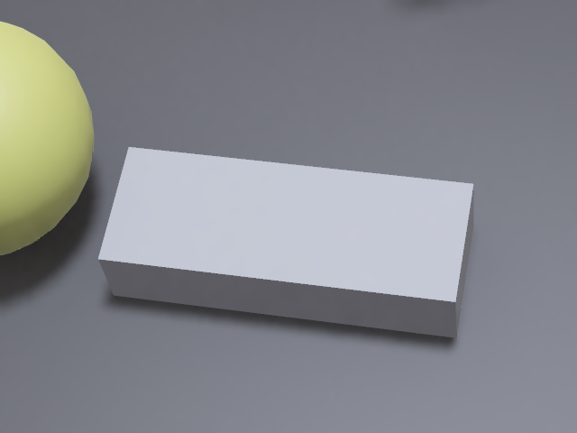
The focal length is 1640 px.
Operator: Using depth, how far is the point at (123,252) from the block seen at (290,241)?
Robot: 5.1 centimeters
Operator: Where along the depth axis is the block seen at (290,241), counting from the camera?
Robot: 48.9 centimeters
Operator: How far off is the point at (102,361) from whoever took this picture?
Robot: 50.2 centimeters
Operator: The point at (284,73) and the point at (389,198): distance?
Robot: 7.7 centimeters
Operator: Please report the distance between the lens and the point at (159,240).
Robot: 49.4 centimeters
